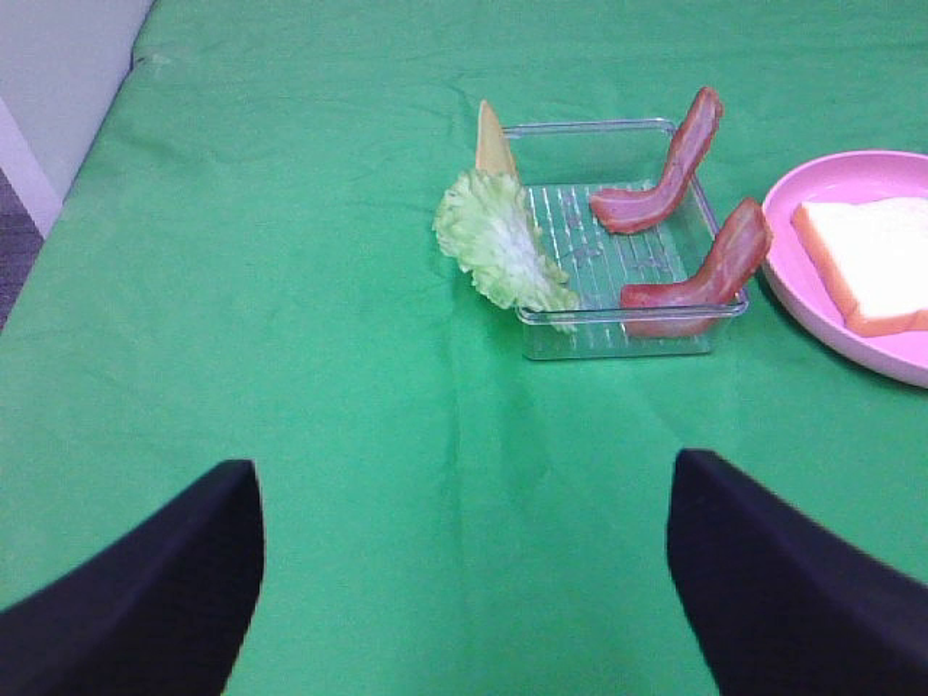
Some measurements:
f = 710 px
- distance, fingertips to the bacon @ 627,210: 44.4 cm
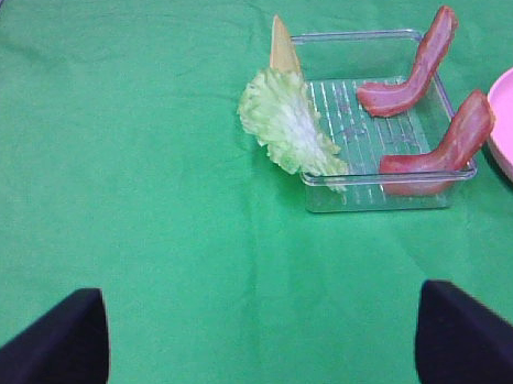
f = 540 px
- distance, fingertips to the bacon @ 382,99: 44.1 cm
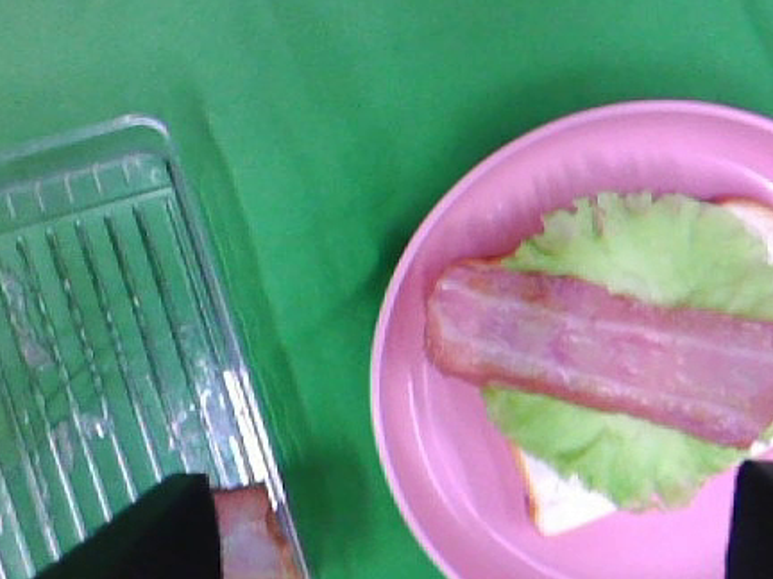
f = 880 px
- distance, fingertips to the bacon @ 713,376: 21.5 cm
